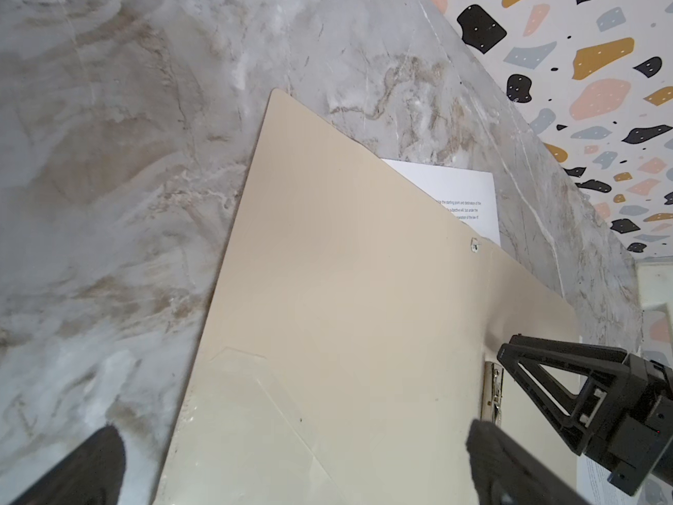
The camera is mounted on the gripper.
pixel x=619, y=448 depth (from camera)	0.251 metres
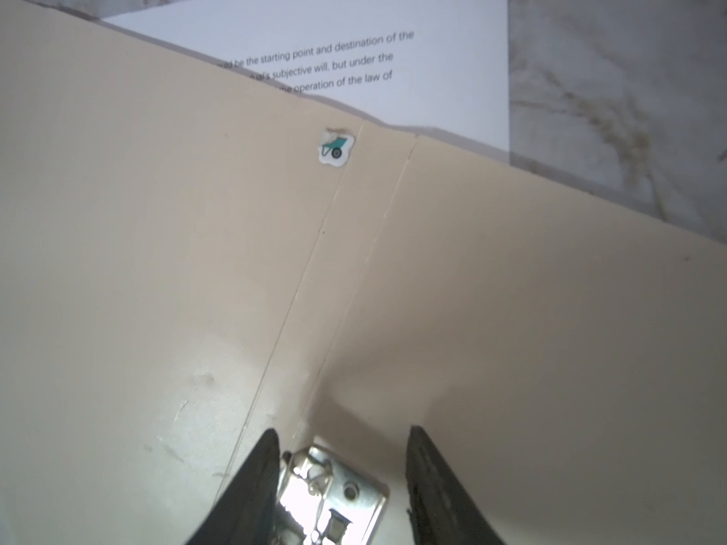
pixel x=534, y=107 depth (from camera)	0.104 metres
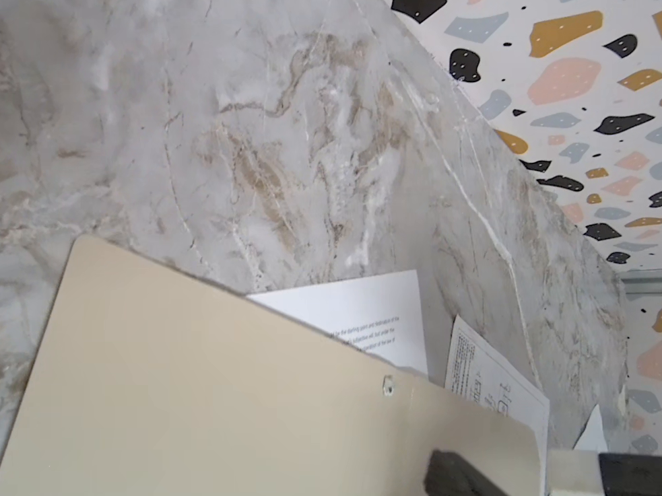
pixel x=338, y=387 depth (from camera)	0.293 metres
